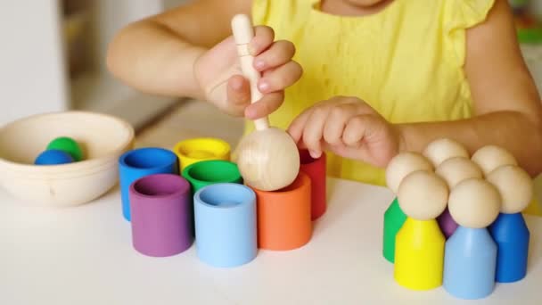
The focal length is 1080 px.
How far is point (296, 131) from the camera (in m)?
0.711
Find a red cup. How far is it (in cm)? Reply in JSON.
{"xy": [316, 181], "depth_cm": 72.1}
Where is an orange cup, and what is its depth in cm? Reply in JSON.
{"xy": [284, 216], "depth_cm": 68.3}
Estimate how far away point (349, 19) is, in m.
0.926
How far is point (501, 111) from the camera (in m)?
0.838
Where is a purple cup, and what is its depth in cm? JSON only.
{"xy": [161, 215], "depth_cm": 67.4}
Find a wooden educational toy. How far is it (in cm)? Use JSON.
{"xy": [264, 143], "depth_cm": 67.9}
